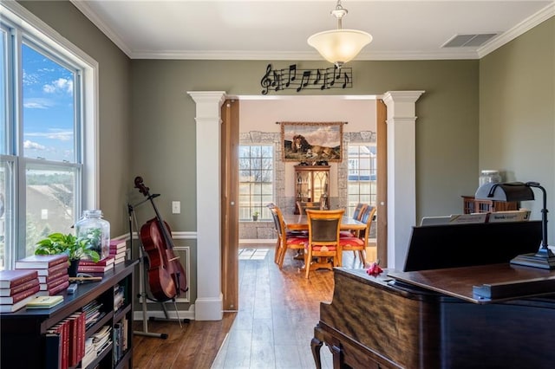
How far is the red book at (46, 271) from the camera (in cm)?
185.2
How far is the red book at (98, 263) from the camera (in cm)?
229.2
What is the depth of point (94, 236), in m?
2.40
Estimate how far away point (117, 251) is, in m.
2.48
